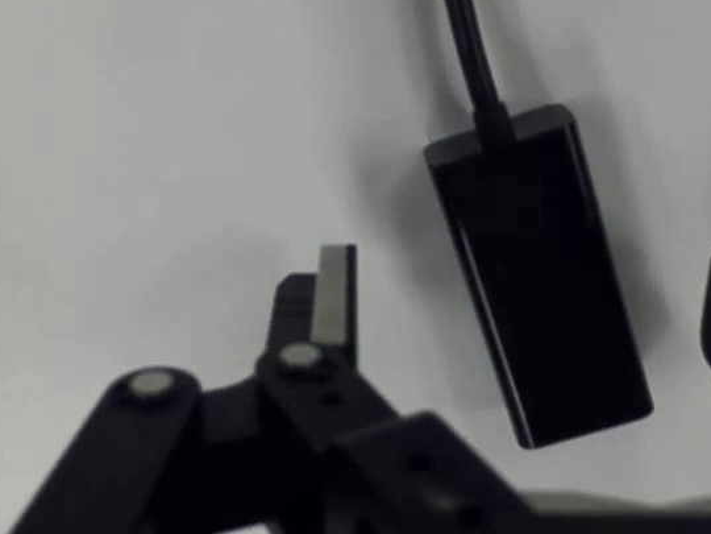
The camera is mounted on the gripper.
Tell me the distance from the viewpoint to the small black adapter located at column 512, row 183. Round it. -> Around 16 centimeters
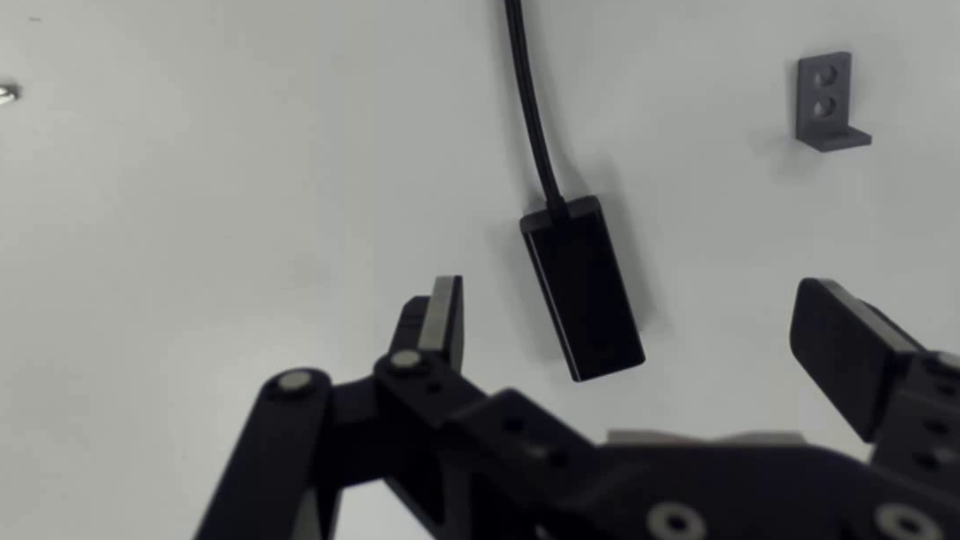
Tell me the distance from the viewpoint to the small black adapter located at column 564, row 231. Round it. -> Around 20 centimeters
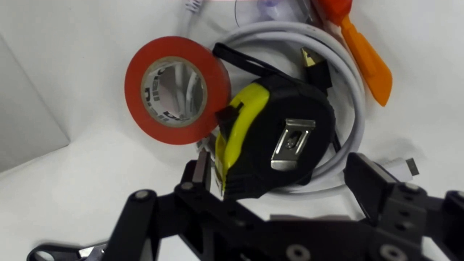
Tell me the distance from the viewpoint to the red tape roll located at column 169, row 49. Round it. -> Around 15 centimeters
